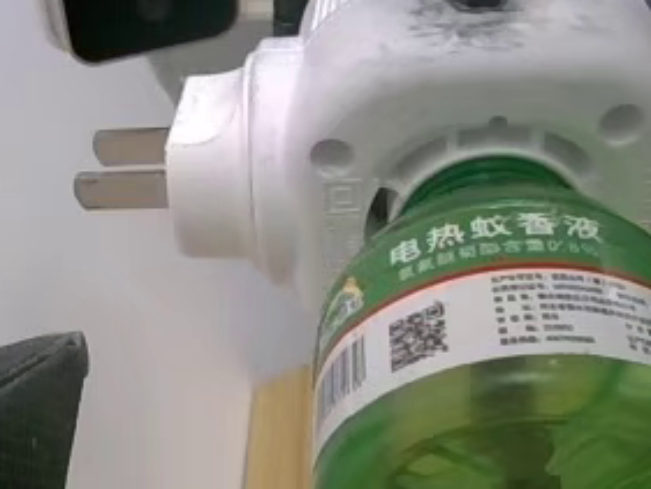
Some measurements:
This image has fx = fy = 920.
Operator: Estimate depth: the heater at 473,59. (Unit: centimeters)
Robot: about 10.9 centimeters
Operator: Estimate depth: point 649,49. (Unit: centimeters)
Robot: about 11.4 centimeters
Operator: Estimate depth: point 378,15. (Unit: centimeters)
Robot: about 11.6 centimeters
Operator: Estimate depth: point 436,327. (Unit: centimeters)
Robot: about 8.3 centimeters
Operator: Estimate depth: point 601,320. (Unit: centimeters)
Robot: about 8.2 centimeters
